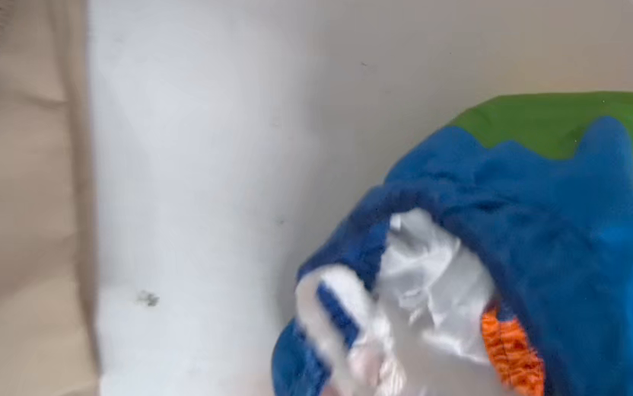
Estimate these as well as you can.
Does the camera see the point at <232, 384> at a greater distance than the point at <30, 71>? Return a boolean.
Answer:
True
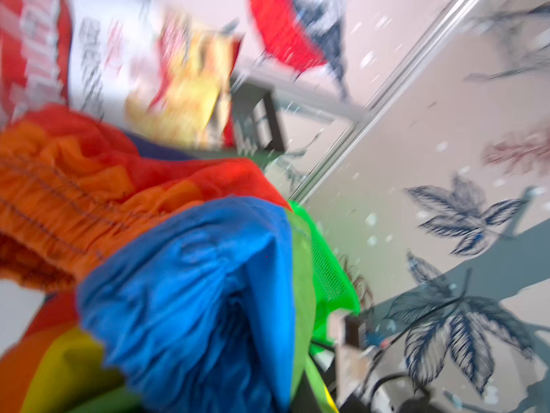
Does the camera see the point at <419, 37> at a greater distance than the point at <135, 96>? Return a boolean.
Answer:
True
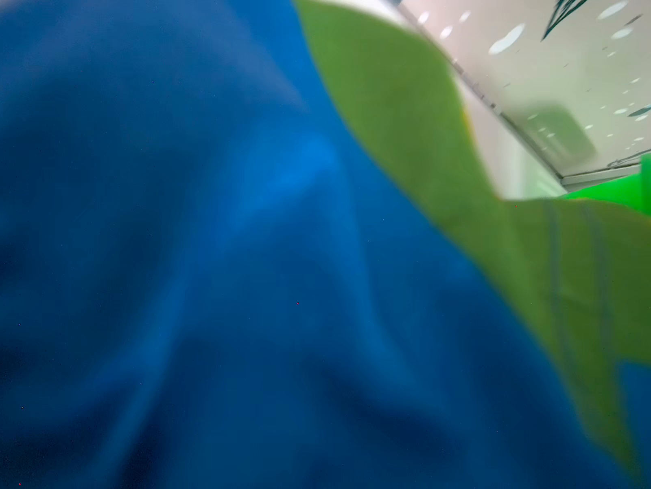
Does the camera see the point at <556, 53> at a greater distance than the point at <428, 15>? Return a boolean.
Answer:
True
